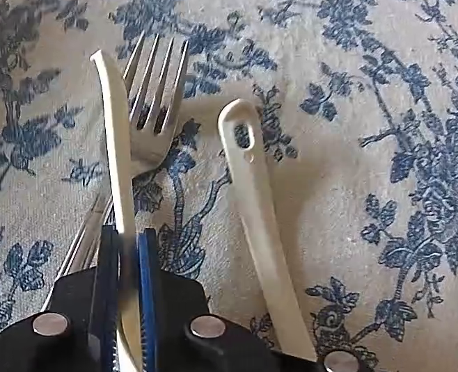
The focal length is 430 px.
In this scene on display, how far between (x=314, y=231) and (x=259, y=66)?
0.081 meters

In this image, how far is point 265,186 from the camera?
0.158 metres

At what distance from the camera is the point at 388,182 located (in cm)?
17.1

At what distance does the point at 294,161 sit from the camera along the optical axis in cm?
16.9

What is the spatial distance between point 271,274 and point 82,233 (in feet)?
0.215

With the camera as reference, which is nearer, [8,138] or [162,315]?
[162,315]

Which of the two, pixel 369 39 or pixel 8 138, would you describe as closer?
pixel 8 138

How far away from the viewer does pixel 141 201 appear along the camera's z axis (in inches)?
5.88

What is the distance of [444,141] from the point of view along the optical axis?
189 mm

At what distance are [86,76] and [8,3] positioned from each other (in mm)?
76

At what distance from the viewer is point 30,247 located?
0.439 ft

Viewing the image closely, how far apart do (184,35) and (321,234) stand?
11.2cm

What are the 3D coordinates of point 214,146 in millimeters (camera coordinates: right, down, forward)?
(-6, -15, 167)

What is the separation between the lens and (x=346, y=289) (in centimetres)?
14.6

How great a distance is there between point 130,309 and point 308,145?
99mm

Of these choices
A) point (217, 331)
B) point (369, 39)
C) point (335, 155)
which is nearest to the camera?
point (217, 331)

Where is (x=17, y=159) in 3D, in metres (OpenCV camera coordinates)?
(-0.080, -0.009, 0.149)

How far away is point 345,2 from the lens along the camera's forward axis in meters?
0.231

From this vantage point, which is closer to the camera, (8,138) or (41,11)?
(8,138)

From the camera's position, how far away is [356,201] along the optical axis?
0.164 m

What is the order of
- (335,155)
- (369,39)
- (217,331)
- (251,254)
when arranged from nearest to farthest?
(217,331)
(251,254)
(335,155)
(369,39)

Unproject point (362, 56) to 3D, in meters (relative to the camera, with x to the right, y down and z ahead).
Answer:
(0.072, -0.063, 0.208)

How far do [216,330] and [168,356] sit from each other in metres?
0.011
